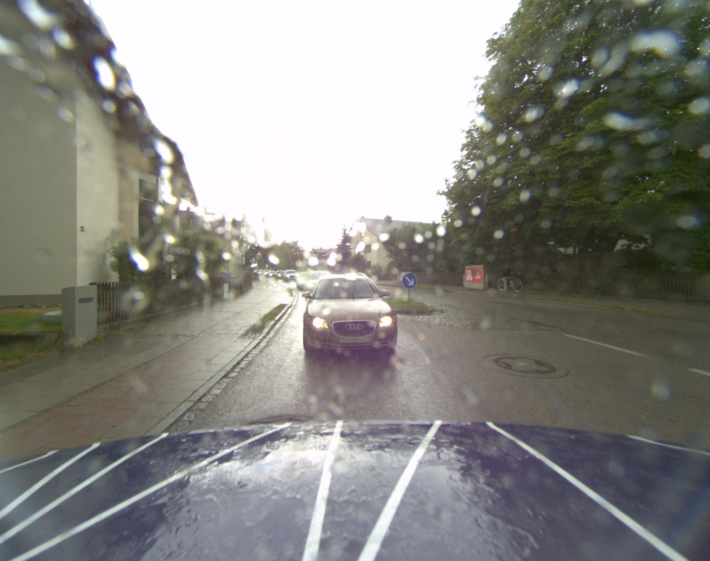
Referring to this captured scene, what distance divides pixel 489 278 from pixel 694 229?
8.91 m

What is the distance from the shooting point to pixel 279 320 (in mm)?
9444

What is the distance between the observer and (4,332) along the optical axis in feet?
18.1

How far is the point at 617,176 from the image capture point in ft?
34.2

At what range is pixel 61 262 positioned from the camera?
8.30 m

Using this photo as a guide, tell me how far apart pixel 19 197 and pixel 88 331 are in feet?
19.8

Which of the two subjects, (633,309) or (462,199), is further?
(462,199)

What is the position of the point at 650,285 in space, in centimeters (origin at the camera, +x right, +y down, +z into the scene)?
(1101, 19, 1146)

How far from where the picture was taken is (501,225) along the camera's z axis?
1459 centimetres

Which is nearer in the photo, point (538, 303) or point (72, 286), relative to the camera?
point (72, 286)

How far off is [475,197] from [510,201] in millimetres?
2260

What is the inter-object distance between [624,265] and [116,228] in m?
20.9

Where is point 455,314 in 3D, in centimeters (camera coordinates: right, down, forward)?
(349, 116, 1038)

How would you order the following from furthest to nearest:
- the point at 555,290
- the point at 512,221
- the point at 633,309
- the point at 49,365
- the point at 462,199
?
the point at 462,199
the point at 555,290
the point at 512,221
the point at 633,309
the point at 49,365

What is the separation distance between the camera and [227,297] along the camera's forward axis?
14124 mm

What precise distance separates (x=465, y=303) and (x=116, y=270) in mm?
13991

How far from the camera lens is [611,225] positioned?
10.3 metres

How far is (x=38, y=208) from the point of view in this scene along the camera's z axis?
8.03 m

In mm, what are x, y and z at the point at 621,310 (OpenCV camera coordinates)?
(8501, 955, 9815)

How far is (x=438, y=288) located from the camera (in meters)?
20.2

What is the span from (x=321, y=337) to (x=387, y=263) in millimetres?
41273

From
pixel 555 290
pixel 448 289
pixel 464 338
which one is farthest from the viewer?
pixel 448 289

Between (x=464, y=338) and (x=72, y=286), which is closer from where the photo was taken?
(x=464, y=338)
